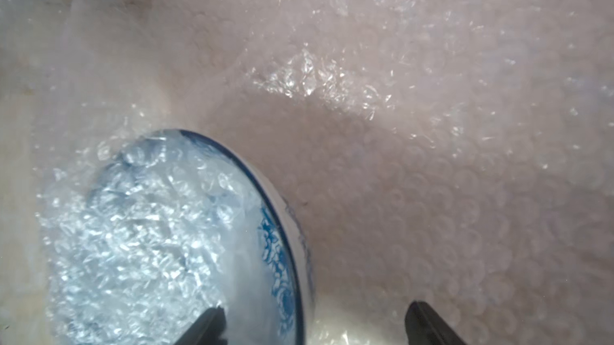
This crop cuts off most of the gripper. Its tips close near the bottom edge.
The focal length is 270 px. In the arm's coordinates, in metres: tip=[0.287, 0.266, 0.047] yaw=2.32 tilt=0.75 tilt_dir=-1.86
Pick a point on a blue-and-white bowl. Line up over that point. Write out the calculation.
Blue-and-white bowl: pixel (274, 252)
Going straight down, the gripper lands at: (320, 324)
Gap right in the picture: about -0.007 m
Gap up in the picture: about 0.025 m
Picture right, in the arm's axes = (cos(yaw), sin(yaw)) = (cos(2.32), sin(2.32)) = (-0.681, 0.732)
Picture up, in the arm's axes = (-sin(yaw), cos(yaw)) = (-0.732, -0.681)
Move = gap right * picture right + gap up * picture up = -0.007 * (-0.681, 0.732) + 0.025 * (-0.732, -0.681) = (-0.014, -0.022) m
Target = tip + move = (0.287, 0.266) + (-0.014, -0.022) = (0.273, 0.244) m
Length of the move = sqrt((-0.014)^2 + (-0.022)^2) = 0.026 m
Lined up to begin with (within 0.02 m)? 0.026 >= 0.02, so no
